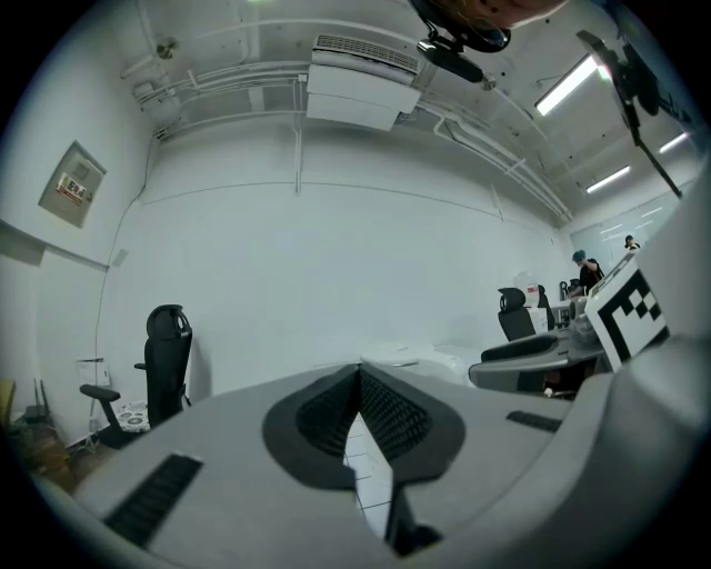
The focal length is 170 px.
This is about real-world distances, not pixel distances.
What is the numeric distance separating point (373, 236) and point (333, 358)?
0.892 metres

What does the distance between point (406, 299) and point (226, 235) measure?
134.8 centimetres

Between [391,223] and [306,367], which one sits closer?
[306,367]

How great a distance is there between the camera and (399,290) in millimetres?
1184

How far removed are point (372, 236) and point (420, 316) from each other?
69.4cm

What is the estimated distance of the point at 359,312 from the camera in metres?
1.089

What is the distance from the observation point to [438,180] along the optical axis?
1513mm

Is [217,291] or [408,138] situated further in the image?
[408,138]

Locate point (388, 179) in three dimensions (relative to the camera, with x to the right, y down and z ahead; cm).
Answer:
(30.2, -93.8, 134.6)

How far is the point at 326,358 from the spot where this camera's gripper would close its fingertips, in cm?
99.0

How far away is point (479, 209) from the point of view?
1.605 meters

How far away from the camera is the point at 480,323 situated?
1.345 metres

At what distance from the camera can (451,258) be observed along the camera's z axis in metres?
1.359

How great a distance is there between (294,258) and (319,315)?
39.9 centimetres

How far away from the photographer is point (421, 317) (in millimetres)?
1193

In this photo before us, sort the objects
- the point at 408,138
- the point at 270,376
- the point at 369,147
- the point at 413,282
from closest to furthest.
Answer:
the point at 270,376 → the point at 413,282 → the point at 369,147 → the point at 408,138

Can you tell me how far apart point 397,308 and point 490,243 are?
1426 mm

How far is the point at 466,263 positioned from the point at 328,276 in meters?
1.261

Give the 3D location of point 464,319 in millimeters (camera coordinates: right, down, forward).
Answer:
(965, 312, 1299)

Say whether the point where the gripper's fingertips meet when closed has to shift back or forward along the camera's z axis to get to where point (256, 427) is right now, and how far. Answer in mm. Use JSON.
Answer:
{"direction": "back", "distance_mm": 63}

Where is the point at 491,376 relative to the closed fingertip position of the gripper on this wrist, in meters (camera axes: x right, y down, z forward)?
(0.114, 0.029, 0.004)

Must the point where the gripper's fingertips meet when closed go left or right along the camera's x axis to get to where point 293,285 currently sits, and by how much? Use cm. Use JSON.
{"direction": "left", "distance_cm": 39.0}

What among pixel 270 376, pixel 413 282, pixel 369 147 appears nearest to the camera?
pixel 270 376

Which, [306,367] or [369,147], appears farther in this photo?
[369,147]

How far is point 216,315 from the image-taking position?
870 mm

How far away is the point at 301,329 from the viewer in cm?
98.7

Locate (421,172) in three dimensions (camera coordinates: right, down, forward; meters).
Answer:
(0.688, -1.144, 1.472)
